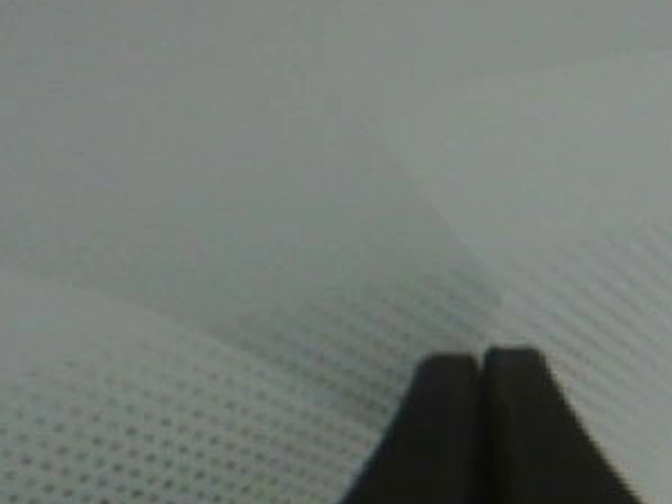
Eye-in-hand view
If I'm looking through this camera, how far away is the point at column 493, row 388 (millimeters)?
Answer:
Roughly 107 millimeters from the viewpoint.
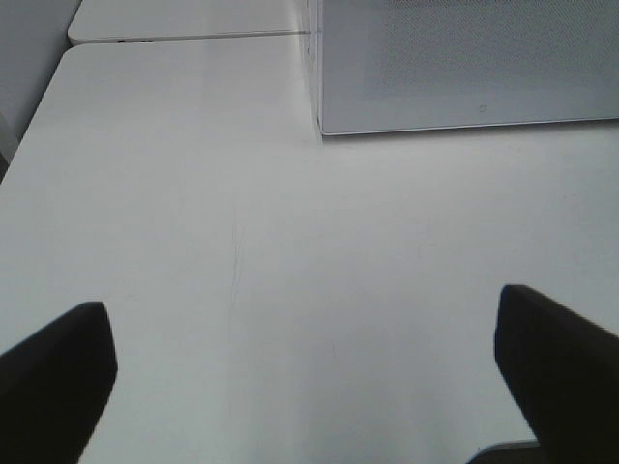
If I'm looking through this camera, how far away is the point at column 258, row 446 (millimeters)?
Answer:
Roughly 343 millimeters from the viewpoint.
